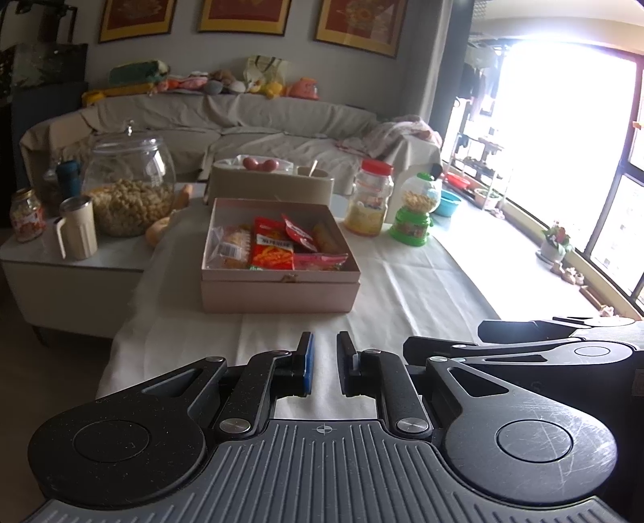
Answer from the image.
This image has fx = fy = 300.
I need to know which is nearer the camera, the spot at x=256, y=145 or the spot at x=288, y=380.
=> spot at x=288, y=380
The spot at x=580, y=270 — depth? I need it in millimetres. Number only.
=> 1986
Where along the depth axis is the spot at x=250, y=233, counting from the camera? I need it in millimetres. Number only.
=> 470
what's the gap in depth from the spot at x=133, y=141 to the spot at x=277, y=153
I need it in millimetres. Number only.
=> 967
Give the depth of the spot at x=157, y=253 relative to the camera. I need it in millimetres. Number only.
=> 463
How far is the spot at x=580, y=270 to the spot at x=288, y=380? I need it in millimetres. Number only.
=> 3028
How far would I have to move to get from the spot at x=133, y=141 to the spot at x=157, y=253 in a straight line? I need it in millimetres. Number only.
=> 403
